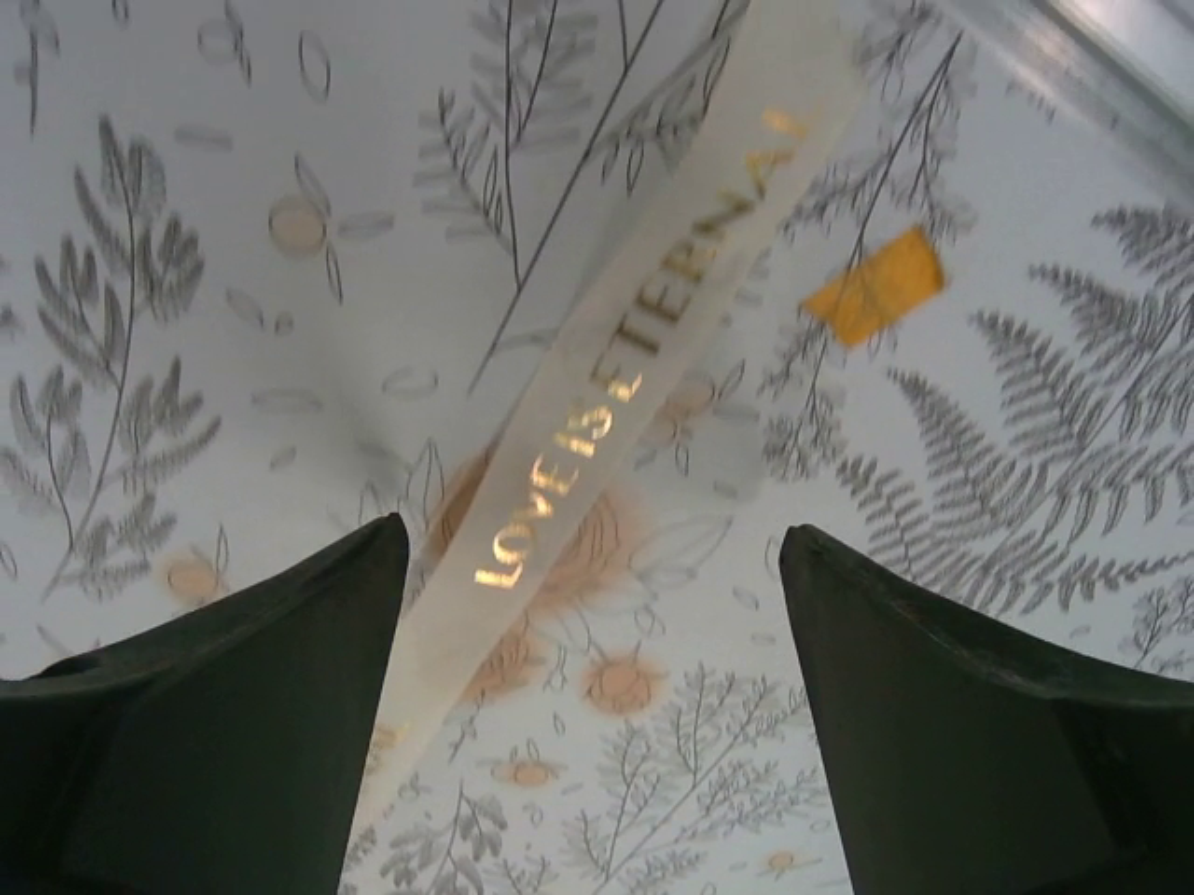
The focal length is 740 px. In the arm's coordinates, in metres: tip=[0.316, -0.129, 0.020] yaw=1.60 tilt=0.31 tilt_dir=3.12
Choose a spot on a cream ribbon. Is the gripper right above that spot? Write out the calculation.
Cream ribbon: at (790, 88)
Spot straight below the gripper: (592, 504)
Offset right in the picture: about 0.031 m
Offset up in the picture: about 0.082 m
Picture right, in the arm's axes = (cos(yaw), sin(yaw)) = (cos(1.60), sin(1.60)) = (-0.029, 1.000)
Picture up, in the arm's axes = (-sin(yaw), cos(yaw)) = (-1.000, -0.029)
Move = offset right * picture right + offset up * picture up = 0.031 * (-0.029, 1.000) + 0.082 * (-1.000, -0.029) = (-0.083, 0.029) m
New position = tip + move = (0.316, -0.129) + (-0.083, 0.029) = (0.233, -0.100) m
Length of the move = sqrt((-0.083)^2 + 0.029^2) = 0.088 m
Lined up (within 0.02 m)? 0.088 >= 0.02, so no
